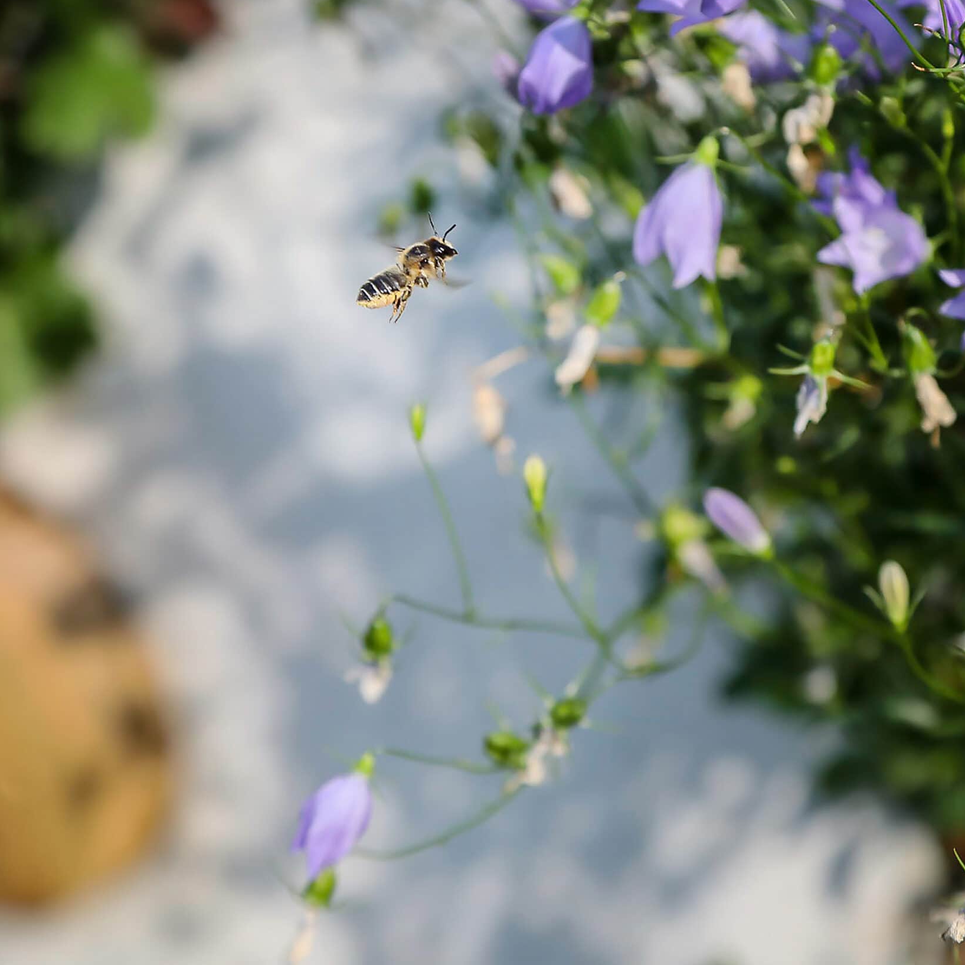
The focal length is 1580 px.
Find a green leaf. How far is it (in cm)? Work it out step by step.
Location: (88, 95)
Edge pixels: (32, 149), (139, 46)
Size in pixels = √((139 − 32)² + (149 − 46)²) = 149 px
Real size ≈ 2.8 cm
Depth = focal length × real size / size in pixels = 1580 × 2.8 / 149 = 29.7 cm
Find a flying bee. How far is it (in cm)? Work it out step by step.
Location: (411, 272)
Edge pixels: (364, 306), (457, 226)
Size in pixels = √((457 − 364)² + (306 − 226)²) = 123 px
Real size ≈ 1.2 cm
Depth = focal length × real size / size in pixels = 1580 × 1.2 / 123 = 15.4 cm
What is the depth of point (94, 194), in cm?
32.7
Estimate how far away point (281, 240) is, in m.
0.305
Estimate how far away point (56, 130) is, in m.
0.298
